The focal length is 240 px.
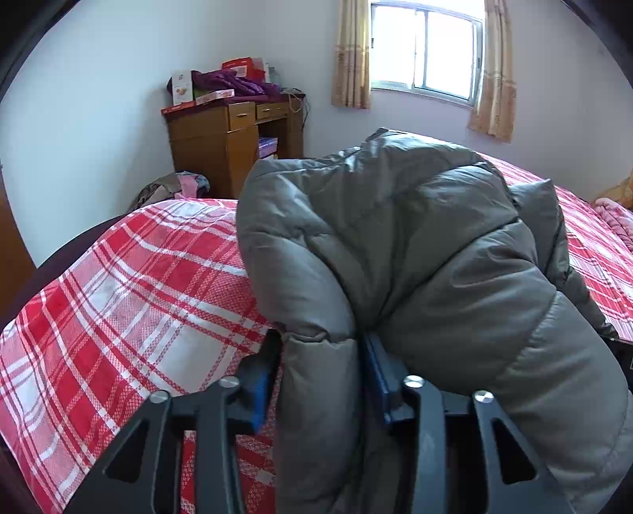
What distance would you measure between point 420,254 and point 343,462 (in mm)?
92

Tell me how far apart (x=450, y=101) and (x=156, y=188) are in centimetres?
232.3

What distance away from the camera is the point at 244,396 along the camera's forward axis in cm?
6.7

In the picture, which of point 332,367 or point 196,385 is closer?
point 332,367

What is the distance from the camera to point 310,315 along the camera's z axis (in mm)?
90

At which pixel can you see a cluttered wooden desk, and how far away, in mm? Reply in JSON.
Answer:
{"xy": [233, 138], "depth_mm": 1228}

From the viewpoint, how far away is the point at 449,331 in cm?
8.5

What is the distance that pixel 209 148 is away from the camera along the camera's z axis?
1258 millimetres

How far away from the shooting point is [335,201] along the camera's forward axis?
12.3 cm

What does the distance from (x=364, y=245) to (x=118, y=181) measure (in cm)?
162.8

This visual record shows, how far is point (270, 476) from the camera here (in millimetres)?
85

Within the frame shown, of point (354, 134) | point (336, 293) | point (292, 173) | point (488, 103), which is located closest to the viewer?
point (336, 293)

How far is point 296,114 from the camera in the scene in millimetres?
1818

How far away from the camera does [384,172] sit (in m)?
0.122

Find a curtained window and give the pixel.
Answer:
(425, 50)

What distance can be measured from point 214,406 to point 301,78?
8.195ft

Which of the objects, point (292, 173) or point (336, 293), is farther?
point (292, 173)

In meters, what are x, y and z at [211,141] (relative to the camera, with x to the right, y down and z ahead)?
(-0.660, -0.797, 1.222)

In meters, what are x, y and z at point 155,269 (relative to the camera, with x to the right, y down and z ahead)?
(-0.164, -0.003, 0.205)
